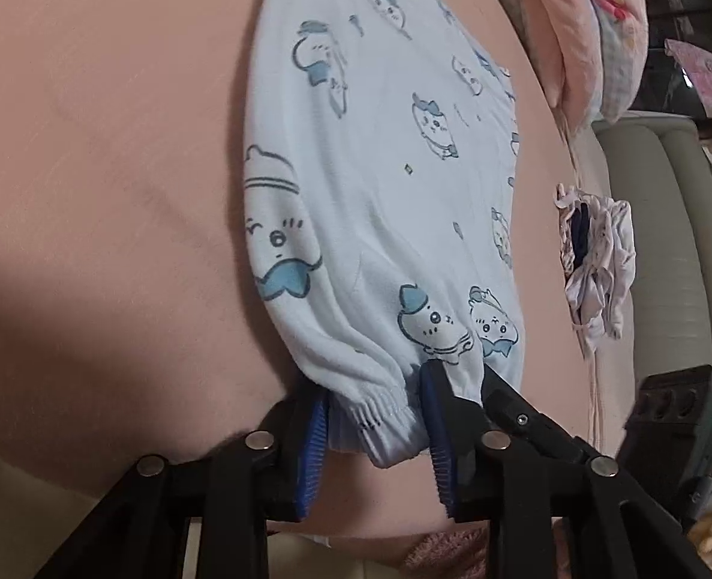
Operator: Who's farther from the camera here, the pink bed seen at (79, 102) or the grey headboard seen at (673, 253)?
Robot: the grey headboard
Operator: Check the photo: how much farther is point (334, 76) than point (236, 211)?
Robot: 1.1 inches
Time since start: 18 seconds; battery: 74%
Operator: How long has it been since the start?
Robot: It has been 18 seconds since the start.
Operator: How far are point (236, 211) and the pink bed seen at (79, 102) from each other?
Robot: 2.3 inches
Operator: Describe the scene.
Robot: A black gripper with blue pads is at the gathered end of a pale garment printed with cartoon characters, which lies on a pink-orange sheet. To the right is a small crumpled pile of pale cloth with a dark patch, beside a grey-green padded surface. Some pink bedding is bunched up near the top right.
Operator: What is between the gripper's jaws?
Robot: The cuff of a cartoon-print garment.
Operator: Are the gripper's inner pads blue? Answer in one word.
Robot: Yes
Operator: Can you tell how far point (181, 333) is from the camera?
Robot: 3.6 inches
